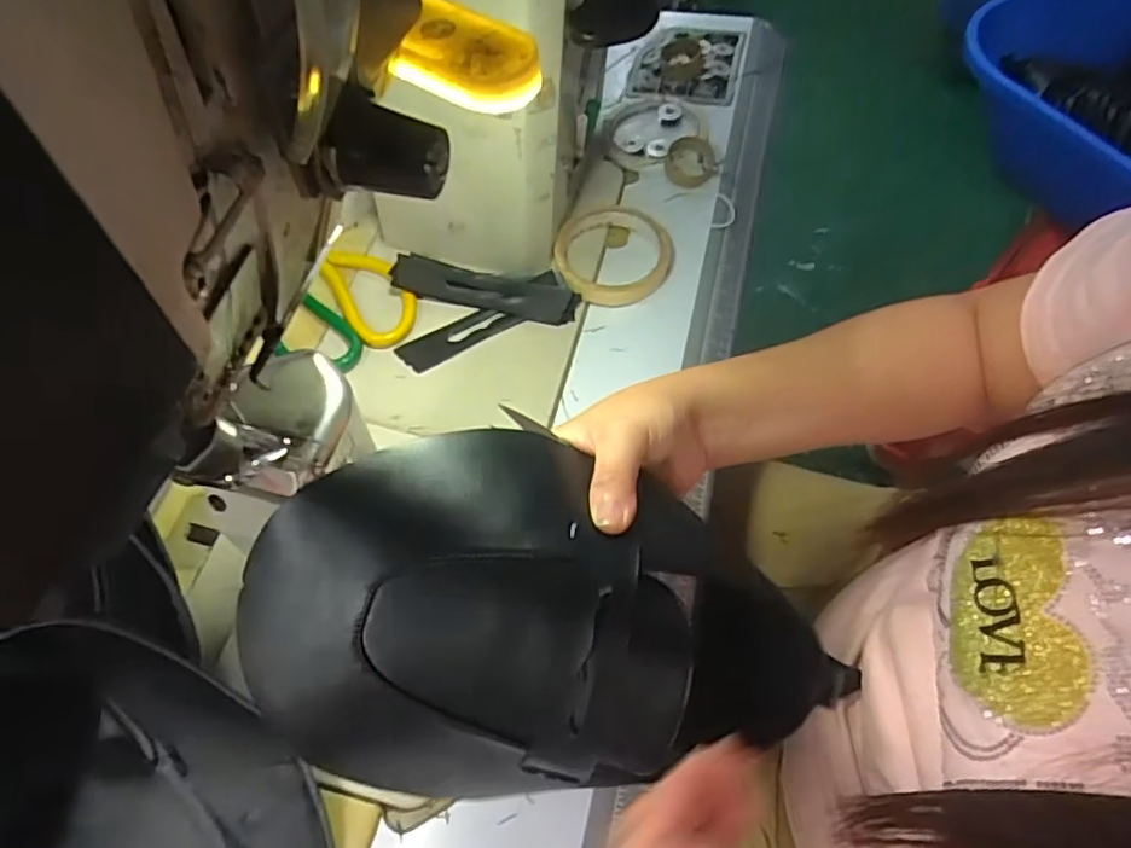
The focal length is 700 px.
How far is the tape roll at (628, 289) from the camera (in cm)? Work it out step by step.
Edge pixels: (553, 257), (674, 257)
Physical size ≈ 9.5 cm
Size in pixels = 674 − 553 = 121 px
Depth = focal length × physical size ÷ size in pixels = 700 × 9.5 ÷ 121 = 55.0 cm
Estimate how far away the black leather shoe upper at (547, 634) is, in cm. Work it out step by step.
Edge pixels: (245, 685), (817, 634)
Physical size ≈ 24.4 cm
Size in pixels = √((817 − 245)² + (685 − 634)²) = 574 px
Depth = focal length × physical size ÷ size in pixels = 700 × 24.4 ÷ 574 = 29.8 cm
